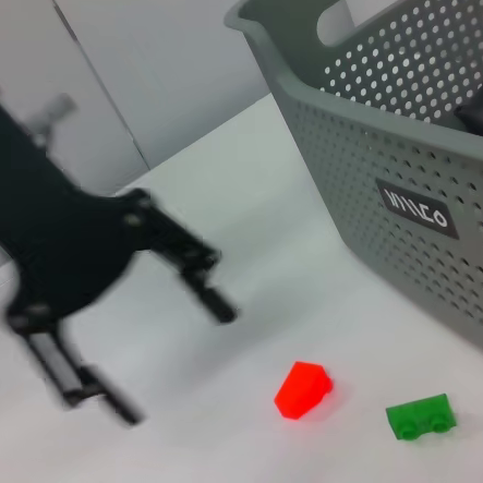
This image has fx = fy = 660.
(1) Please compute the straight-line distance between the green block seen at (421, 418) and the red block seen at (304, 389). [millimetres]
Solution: 70 millimetres
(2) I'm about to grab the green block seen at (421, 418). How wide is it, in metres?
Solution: 0.017 metres
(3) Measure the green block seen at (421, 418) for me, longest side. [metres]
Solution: 0.031 metres
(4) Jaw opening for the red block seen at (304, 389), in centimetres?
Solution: 2.4 centimetres
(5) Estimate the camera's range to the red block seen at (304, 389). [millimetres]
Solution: 390 millimetres
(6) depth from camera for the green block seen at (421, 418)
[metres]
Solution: 0.342 metres
